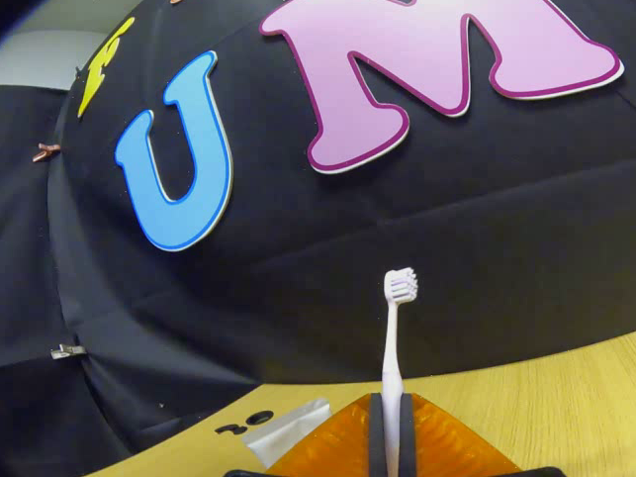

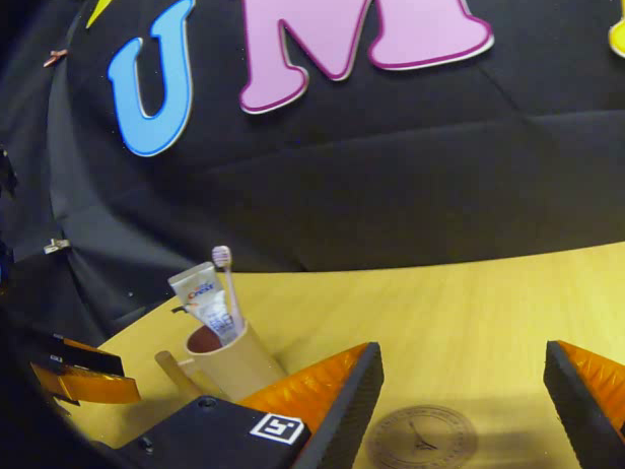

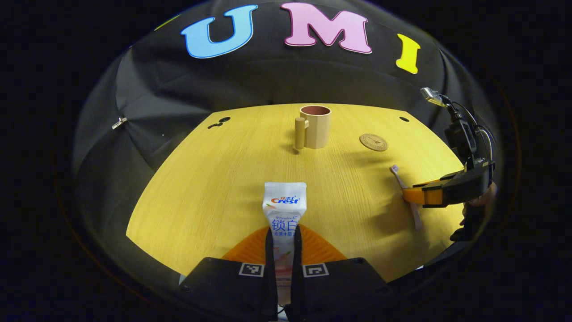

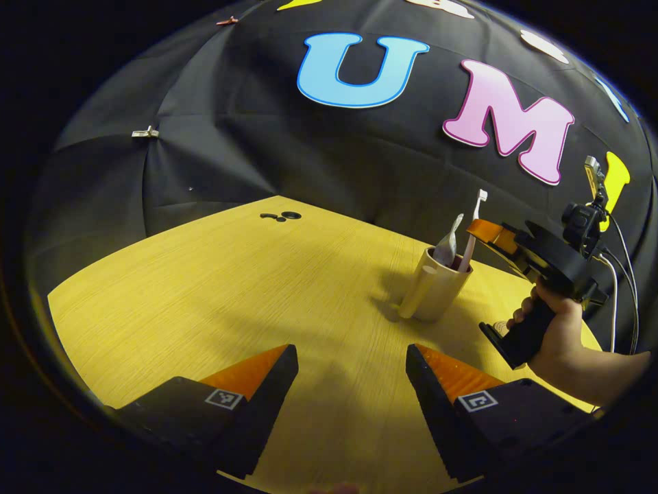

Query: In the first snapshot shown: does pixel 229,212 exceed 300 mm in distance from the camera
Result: yes
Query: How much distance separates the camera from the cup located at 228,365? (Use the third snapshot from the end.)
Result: The depth is 266 mm.
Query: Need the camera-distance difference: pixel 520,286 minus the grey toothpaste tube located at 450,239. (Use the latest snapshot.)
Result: It's 164 mm deeper.
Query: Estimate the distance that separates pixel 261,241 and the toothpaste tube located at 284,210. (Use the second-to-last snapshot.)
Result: They're about 44 mm apart.
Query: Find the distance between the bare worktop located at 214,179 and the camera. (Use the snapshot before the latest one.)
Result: It's 295 mm away.
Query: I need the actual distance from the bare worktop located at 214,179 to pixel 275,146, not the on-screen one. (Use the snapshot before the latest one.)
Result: I'd say 180 mm.
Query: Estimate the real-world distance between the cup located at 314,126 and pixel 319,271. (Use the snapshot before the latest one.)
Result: About 315 mm, straight-line.
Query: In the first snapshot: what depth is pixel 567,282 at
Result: Around 261 mm.
